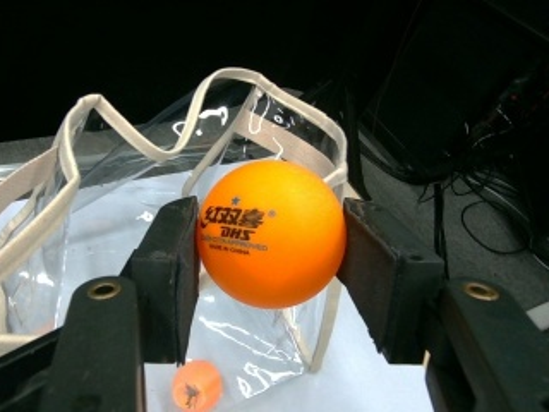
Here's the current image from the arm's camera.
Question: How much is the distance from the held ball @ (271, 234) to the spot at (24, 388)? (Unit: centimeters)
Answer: 5.4 centimeters

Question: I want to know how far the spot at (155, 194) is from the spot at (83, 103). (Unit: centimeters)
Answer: 20.5 centimeters

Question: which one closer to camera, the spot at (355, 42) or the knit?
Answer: I can't see the knit here.

